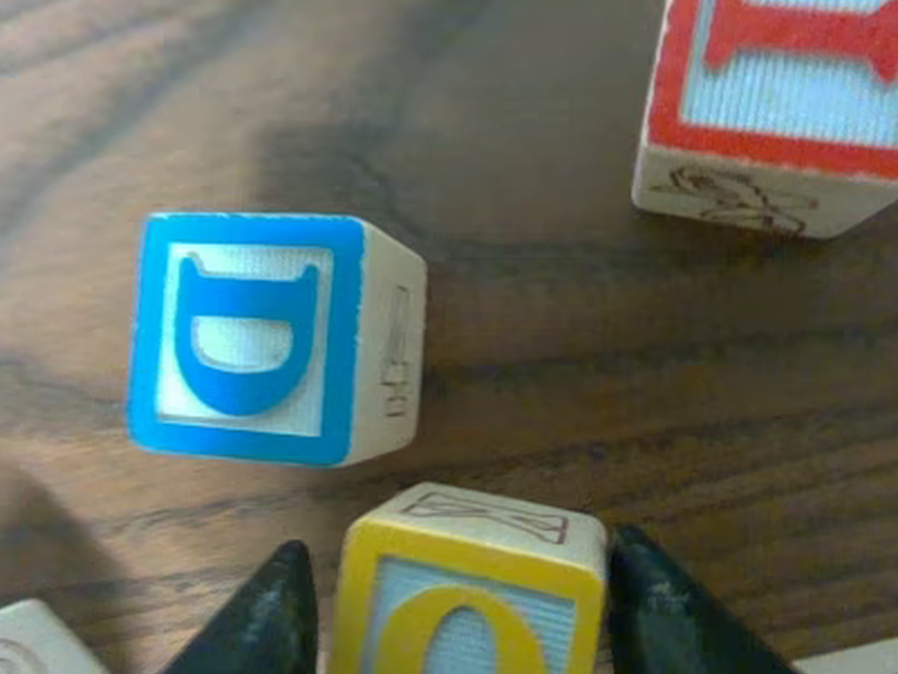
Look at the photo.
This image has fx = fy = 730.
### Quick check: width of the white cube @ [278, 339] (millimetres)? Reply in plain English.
Approximately 40 mm.

